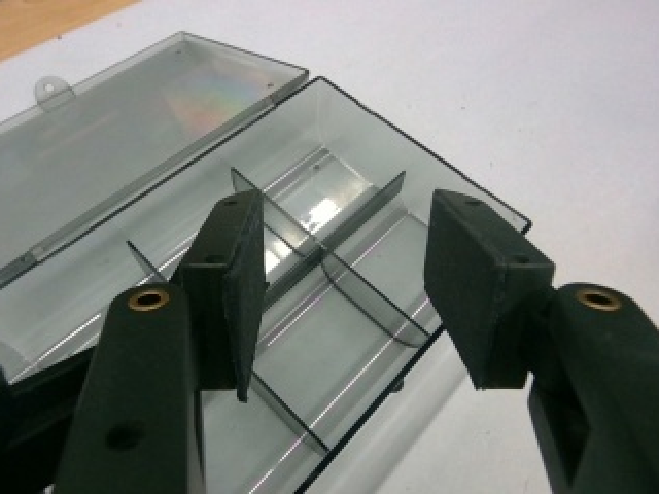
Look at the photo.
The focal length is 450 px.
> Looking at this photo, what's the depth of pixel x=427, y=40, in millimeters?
Measured from the camera, pixel x=427, y=40 is 323 millimeters away.
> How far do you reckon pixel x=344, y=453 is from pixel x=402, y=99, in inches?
The 3D distance between pixel x=344, y=453 and pixel x=402, y=99 comes to 8.4 inches.
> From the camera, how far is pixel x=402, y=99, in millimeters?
The camera is separated from pixel x=402, y=99 by 288 millimeters.
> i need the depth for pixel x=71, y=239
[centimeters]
The range from the camera to pixel x=71, y=239 is 16.8 centimeters.
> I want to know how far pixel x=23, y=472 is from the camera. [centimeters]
From where the picture was taken, pixel x=23, y=472 is about 6.2 centimeters away.
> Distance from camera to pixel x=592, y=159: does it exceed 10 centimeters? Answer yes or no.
yes
